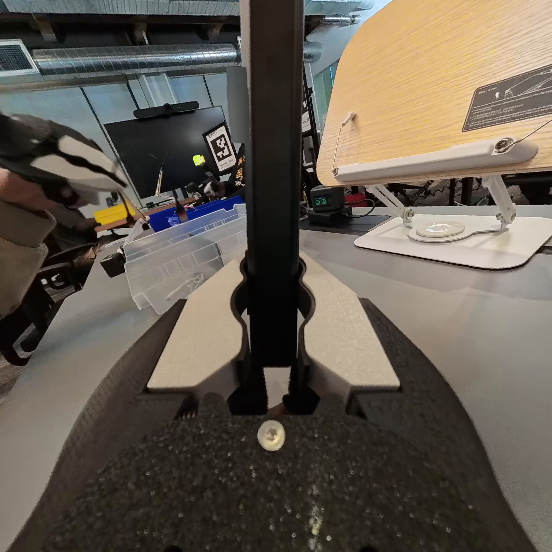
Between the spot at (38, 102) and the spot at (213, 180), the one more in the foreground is the spot at (213, 180).
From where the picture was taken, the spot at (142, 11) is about 2.6 m away.
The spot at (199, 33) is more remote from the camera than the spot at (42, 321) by 3.2 m.
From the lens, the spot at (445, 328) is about 0.2 m away.
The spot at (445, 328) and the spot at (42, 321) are 1.3 m apart.
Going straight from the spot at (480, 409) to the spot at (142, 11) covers 4.3 m.
